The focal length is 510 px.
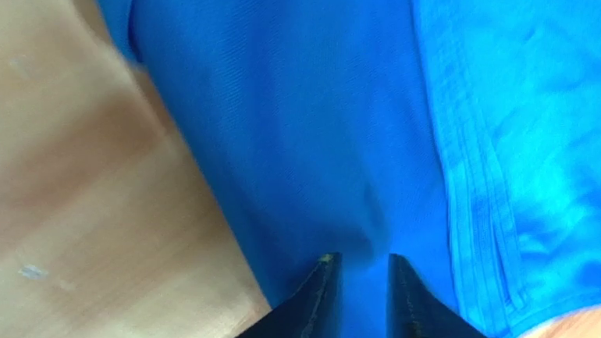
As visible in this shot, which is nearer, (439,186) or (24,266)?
(24,266)

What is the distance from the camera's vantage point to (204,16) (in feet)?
0.362

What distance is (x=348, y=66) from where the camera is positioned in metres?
0.132

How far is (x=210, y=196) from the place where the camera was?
0.133 m

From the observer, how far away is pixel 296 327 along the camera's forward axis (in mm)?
91

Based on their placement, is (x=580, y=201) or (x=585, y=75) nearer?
(x=585, y=75)

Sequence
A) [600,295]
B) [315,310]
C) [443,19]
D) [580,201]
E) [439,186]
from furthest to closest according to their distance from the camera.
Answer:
[600,295] > [580,201] > [439,186] > [443,19] > [315,310]

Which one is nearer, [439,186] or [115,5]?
[115,5]

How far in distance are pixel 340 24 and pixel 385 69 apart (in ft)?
0.059

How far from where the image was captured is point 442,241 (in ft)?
0.552

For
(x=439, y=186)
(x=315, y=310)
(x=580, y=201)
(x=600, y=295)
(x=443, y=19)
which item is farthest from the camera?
(x=600, y=295)

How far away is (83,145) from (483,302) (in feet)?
0.488

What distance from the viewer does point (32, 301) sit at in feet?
0.403

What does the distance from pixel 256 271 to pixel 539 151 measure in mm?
108

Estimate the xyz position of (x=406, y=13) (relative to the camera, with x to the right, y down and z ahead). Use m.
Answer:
(0.028, -0.041, 0.134)

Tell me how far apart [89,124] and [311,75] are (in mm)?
51

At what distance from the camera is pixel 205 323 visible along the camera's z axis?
0.146 metres

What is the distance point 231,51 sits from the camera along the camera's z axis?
0.116m

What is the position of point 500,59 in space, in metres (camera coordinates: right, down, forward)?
(0.062, -0.034, 0.153)

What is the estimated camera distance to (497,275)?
0.185m

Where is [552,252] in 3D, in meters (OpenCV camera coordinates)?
(0.103, 0.034, 0.195)

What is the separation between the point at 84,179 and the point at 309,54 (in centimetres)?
5.9

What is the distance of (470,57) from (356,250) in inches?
2.62
